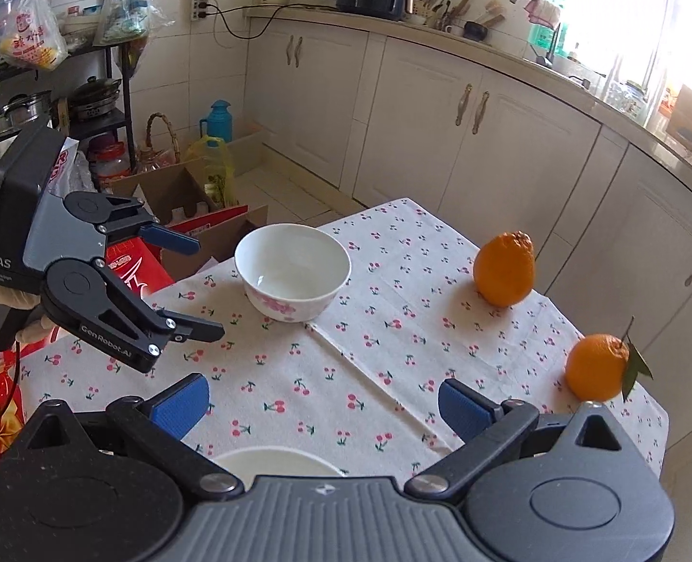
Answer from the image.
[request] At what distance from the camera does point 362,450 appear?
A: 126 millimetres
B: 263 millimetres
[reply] B
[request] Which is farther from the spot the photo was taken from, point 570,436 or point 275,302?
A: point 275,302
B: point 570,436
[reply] A
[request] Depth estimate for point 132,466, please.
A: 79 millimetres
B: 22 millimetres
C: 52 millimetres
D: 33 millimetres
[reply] C
